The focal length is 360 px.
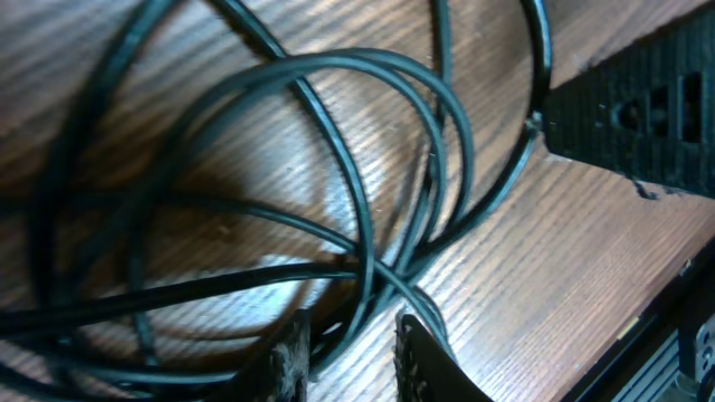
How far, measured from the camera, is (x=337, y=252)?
12.1 centimetres

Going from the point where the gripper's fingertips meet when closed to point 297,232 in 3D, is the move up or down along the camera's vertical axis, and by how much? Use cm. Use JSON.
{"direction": "up", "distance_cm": 2.4}

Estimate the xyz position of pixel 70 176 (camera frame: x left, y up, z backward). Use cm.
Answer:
(6.6, 0.6, -8.2)

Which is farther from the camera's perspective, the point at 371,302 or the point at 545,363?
the point at 545,363

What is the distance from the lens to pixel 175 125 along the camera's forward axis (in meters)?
0.09

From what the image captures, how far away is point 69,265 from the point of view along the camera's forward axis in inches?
3.43

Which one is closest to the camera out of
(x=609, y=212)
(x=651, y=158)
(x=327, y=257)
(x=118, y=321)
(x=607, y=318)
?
(x=651, y=158)

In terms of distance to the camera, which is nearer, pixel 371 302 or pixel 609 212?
pixel 371 302

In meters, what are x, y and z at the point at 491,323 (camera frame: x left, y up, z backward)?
(-0.063, -0.058, -0.173)

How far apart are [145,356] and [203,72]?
0.08 m

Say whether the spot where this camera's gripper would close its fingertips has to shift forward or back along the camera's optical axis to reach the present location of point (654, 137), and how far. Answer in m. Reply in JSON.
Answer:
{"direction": "back", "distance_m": 0.021}

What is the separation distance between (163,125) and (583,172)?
0.17 metres

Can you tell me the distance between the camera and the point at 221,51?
3.45 inches

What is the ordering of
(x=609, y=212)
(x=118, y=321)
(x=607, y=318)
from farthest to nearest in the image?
(x=607, y=318) → (x=609, y=212) → (x=118, y=321)

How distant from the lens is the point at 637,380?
0.23m

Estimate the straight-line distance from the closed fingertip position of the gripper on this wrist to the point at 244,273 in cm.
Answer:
3.5

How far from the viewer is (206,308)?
0.11m

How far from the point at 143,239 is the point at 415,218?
0.08 m

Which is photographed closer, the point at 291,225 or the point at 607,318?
the point at 291,225

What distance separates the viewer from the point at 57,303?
0.09 m

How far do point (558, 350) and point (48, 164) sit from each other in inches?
9.72

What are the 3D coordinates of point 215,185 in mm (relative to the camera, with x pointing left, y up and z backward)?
(38, 4, -97)

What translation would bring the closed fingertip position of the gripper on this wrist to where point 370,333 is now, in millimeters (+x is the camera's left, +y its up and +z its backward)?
(-5, -17, -44)

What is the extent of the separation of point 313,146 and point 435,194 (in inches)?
1.91

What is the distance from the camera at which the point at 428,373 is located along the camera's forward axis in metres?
0.06

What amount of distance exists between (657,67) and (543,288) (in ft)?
0.45

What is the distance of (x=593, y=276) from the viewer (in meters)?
0.20
